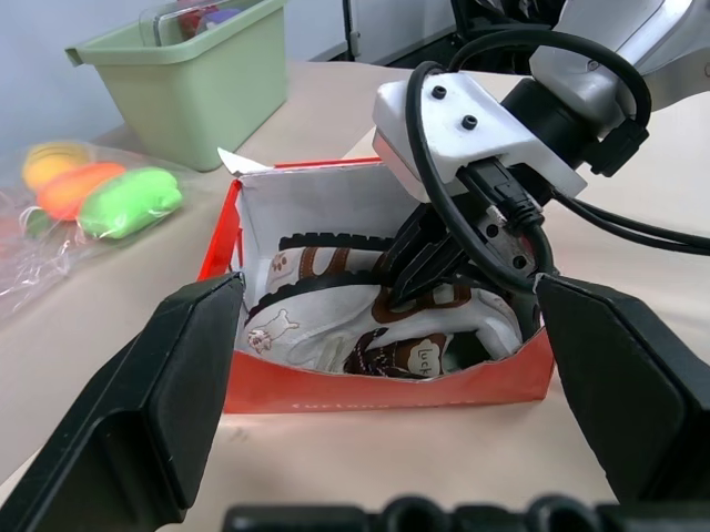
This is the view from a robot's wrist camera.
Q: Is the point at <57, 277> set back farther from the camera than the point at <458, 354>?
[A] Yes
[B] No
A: A
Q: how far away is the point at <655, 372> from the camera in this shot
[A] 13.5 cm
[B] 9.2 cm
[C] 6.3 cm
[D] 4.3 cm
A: C
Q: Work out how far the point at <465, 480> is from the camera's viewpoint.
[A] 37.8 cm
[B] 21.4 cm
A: B
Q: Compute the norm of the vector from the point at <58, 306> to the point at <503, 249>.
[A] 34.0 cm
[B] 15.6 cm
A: A
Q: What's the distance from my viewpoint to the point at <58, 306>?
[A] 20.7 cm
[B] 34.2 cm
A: B
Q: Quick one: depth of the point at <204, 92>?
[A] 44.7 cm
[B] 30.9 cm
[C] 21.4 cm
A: A
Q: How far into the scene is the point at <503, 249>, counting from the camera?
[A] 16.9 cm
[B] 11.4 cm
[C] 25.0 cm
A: A
